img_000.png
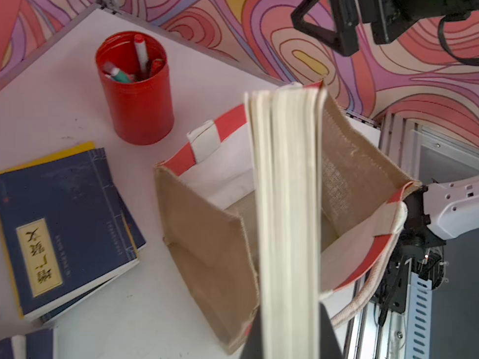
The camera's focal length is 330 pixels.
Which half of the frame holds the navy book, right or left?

Left.

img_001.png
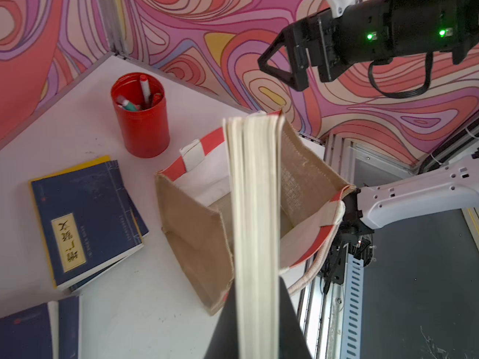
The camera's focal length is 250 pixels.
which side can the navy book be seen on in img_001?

Left.

